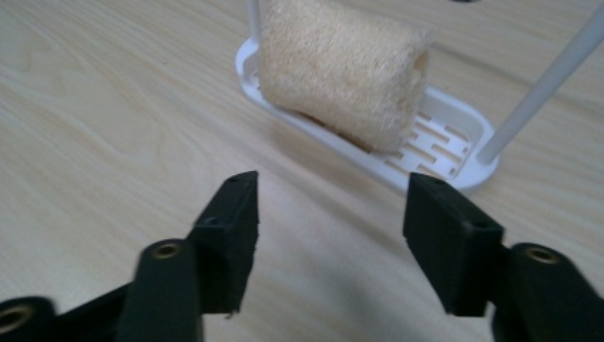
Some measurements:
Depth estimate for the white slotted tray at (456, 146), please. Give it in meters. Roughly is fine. I'd estimate 0.18 meters.
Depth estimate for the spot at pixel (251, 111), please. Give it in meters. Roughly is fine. I'd estimate 0.19 meters.
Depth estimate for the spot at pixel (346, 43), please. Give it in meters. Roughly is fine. I'd estimate 0.13 meters.
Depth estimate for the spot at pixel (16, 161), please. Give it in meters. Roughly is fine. I'd estimate 0.18 meters.
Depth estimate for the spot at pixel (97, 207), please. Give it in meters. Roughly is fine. I'd estimate 0.16 meters.
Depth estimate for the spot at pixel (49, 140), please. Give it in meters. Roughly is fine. I'd estimate 0.18 meters.
